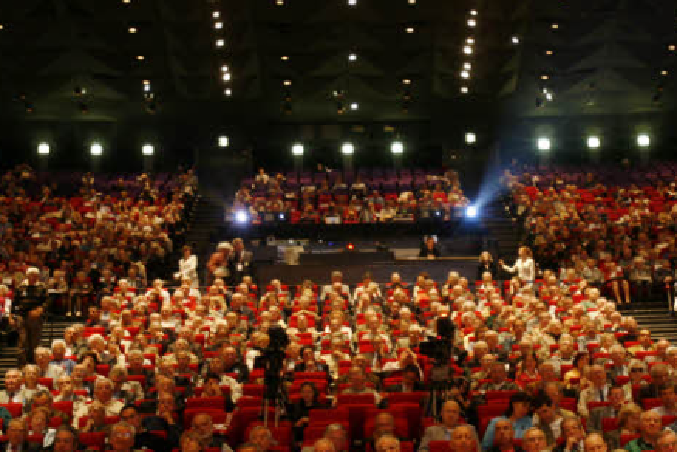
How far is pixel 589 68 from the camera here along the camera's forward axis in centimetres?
2454

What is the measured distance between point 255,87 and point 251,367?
15.2m

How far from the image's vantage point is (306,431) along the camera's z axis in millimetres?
8221

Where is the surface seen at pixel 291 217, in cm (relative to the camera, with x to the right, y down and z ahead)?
(-106, -19, 2212)

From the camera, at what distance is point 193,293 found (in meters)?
15.4

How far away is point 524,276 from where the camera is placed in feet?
56.5

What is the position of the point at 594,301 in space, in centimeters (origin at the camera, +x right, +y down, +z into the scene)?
(368, 108, 1364)

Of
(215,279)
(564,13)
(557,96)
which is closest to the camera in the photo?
(215,279)

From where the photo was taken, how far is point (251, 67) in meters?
24.5

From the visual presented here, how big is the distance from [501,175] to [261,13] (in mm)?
8346

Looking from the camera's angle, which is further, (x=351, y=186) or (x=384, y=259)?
(x=351, y=186)

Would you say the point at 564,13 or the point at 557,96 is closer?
the point at 564,13

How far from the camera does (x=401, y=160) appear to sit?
1115 inches

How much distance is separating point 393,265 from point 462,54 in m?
7.46

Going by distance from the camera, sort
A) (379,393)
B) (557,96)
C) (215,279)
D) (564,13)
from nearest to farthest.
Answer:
1. (379,393)
2. (215,279)
3. (564,13)
4. (557,96)

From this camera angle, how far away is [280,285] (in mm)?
16901

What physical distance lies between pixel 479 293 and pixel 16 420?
8306mm

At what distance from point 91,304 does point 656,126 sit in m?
18.2

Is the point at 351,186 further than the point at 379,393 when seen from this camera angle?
Yes

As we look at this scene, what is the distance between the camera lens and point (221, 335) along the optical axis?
39.0 ft

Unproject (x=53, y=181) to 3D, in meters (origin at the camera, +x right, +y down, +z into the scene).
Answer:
(-7.58, -1.18, 26.43)

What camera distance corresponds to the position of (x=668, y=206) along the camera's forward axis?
21445 millimetres

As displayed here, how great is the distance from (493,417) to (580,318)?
4309 mm
